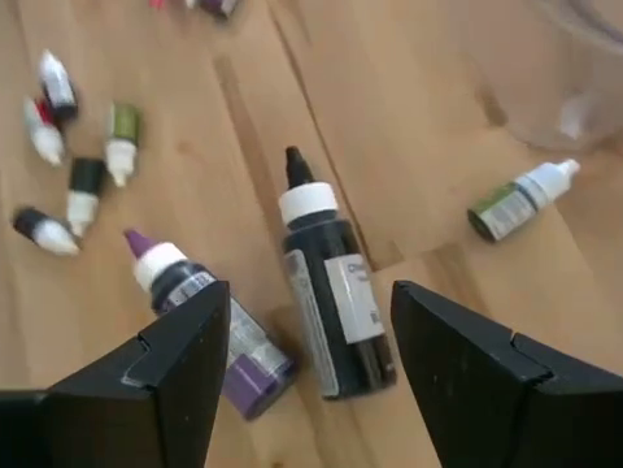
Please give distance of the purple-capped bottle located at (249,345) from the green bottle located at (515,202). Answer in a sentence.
From the purple-capped bottle located at (249,345) to the green bottle located at (515,202) it is 13.6 centimetres.
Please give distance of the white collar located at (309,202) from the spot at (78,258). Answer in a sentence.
From the white collar located at (309,202) to the spot at (78,258) it is 16.1 centimetres.
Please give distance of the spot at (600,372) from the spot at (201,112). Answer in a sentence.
From the spot at (600,372) to the spot at (201,112) it is 23.5 centimetres.
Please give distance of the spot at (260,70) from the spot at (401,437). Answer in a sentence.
From the spot at (260,70) to the spot at (401,437) it is 20.8 centimetres.
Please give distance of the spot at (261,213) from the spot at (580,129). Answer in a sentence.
From the spot at (261,213) to the spot at (580,129) it is 15.8 centimetres.
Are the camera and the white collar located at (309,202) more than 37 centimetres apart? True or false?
false
